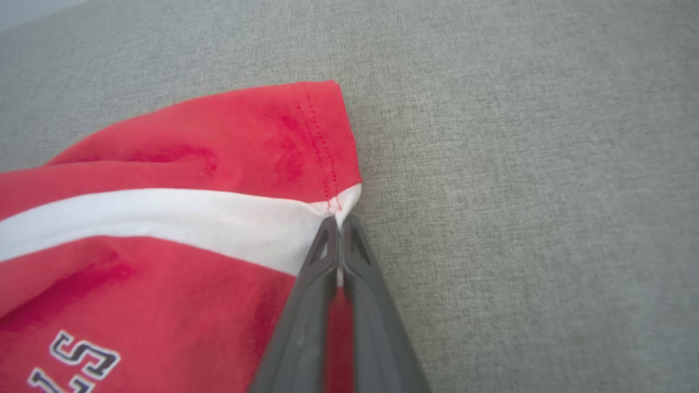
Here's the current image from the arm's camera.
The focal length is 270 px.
> What is the true 3D distance from pixel column 429, row 333 to pixel column 466, row 75?
10.9 cm
> Which has the lower depth value, pixel column 300, row 220 or pixel column 198, row 19?
Pixel column 300, row 220
> What depth would a depth sensor at the camera report for pixel column 157, row 193?
10.6 cm
> What is the distance between the camera and pixel column 639, row 204?
9.2 cm
> What's the camera depth reading for pixel column 466, row 75?
11.6 cm
> What's the distance to pixel column 429, row 333 from the camera position?
9.1 cm
> Camera distance of pixel column 398, row 81?
12.0 cm
